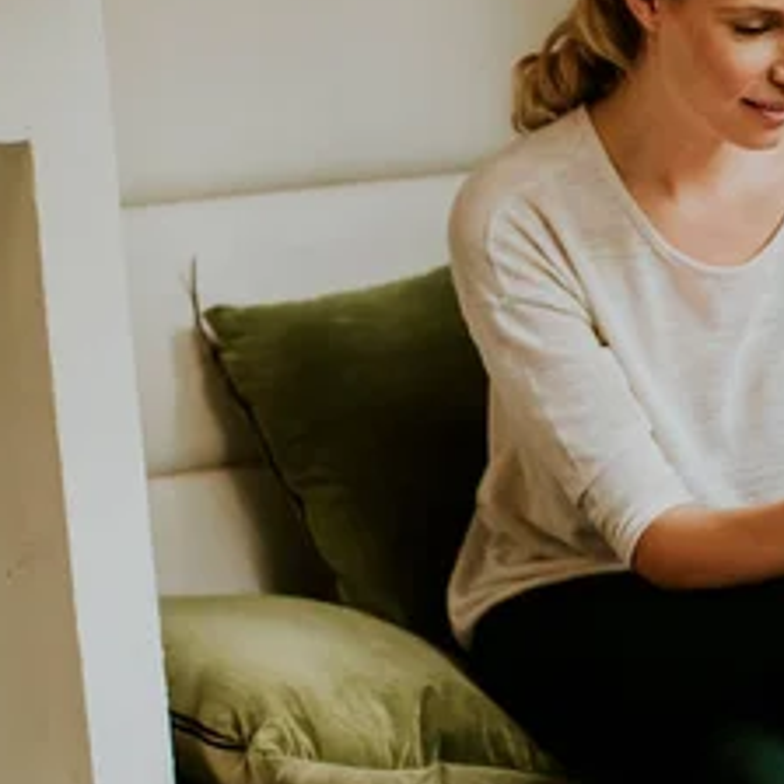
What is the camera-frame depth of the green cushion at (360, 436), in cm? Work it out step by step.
Edges: (327, 294), (442, 648)
True span parallel to the image plane ≈ 37.1 cm
Apparent span = √((442 − 327)² + (648 − 294)²) = 372 px
Focal length ≈ 2690 px
Distance from the camera = focal length × true span ÷ apparent span = 2690 × 37.1 ÷ 372 = 268.3 cm
